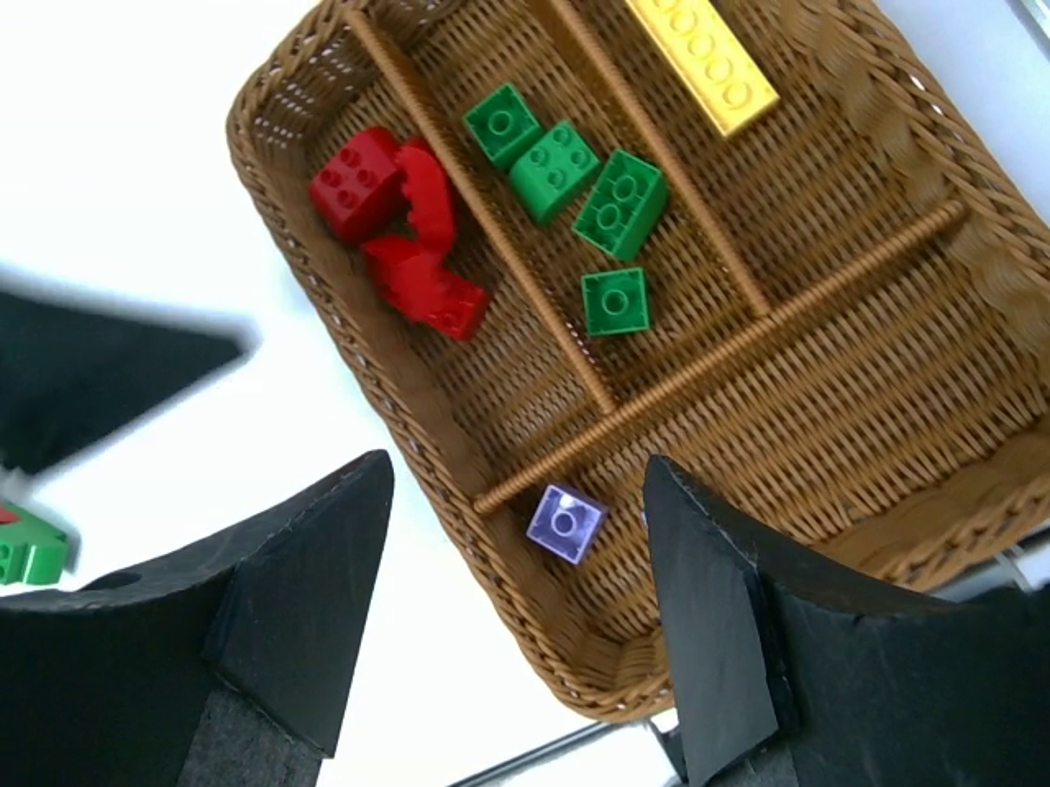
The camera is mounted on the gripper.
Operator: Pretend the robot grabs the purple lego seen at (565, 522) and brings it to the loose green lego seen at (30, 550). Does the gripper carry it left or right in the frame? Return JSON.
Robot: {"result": "left"}
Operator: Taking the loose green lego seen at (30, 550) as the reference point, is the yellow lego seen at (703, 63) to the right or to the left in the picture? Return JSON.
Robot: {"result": "right"}
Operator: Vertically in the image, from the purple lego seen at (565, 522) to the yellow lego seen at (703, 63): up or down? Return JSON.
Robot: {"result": "up"}
